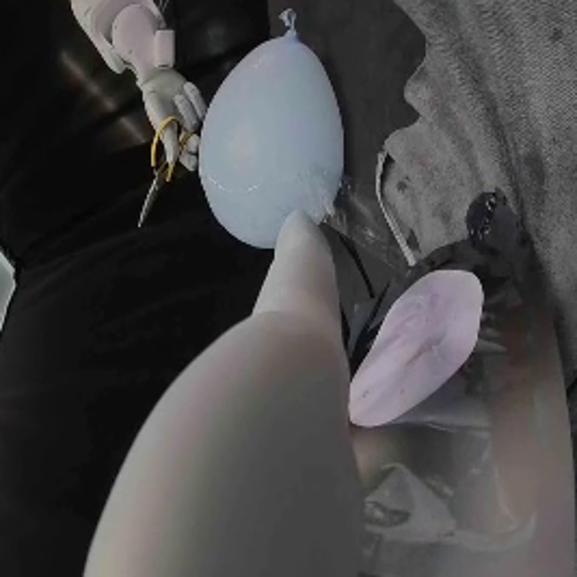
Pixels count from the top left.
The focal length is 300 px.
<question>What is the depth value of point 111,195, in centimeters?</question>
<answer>132.2 cm.</answer>
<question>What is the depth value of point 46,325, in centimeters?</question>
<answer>108.0 cm.</answer>
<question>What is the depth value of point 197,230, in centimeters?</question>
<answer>114.7 cm.</answer>
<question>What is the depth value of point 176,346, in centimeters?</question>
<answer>88.7 cm.</answer>
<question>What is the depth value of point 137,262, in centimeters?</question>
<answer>112.7 cm.</answer>
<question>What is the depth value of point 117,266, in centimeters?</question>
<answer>114.4 cm.</answer>
